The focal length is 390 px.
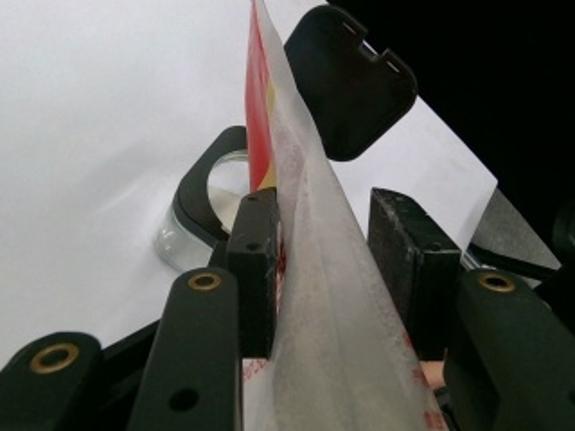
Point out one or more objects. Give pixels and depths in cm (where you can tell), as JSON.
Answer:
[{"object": "glass container", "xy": [196, 216]}, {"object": "clear plastic bag", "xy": [327, 315]}, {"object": "white table", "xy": [40, 135], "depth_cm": 25.9}, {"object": "open black lid", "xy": [349, 76], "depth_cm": 20.4}]

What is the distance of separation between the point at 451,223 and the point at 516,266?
1.100 m

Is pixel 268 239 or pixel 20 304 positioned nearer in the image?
pixel 268 239

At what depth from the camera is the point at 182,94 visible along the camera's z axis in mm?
321

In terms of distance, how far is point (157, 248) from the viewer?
0.859ft

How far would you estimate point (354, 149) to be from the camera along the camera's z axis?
0.757 ft

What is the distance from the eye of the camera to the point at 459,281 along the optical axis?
0.253ft

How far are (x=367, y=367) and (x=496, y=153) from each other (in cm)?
122.6

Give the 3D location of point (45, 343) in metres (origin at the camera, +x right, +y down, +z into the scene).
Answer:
(-0.039, 0.021, 0.062)

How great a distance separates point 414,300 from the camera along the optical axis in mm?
81

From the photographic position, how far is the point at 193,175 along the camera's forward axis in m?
0.208

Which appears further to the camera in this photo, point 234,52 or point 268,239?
point 234,52

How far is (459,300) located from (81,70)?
309 mm

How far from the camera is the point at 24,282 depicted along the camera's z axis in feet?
0.741

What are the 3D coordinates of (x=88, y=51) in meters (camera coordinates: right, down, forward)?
(-0.152, -0.126, 0.296)

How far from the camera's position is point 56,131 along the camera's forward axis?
265mm

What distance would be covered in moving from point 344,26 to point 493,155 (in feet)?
3.623

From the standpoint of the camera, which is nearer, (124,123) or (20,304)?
(20,304)
